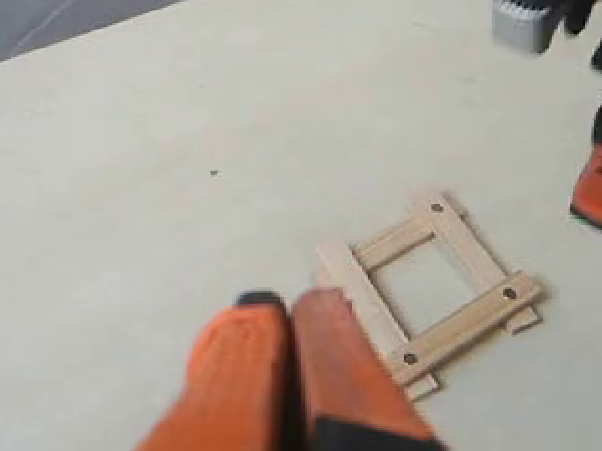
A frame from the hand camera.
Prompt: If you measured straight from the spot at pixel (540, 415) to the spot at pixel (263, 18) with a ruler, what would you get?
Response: 39.5 centimetres

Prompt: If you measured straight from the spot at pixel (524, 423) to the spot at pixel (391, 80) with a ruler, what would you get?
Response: 28.8 centimetres

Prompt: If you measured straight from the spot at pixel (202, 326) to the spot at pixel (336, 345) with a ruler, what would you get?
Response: 46.4 centimetres

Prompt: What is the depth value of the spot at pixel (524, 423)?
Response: 51.5 centimetres

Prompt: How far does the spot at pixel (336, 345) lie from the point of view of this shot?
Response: 10.2 centimetres

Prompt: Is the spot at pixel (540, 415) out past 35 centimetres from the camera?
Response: yes

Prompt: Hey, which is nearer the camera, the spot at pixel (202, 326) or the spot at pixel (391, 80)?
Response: the spot at pixel (202, 326)

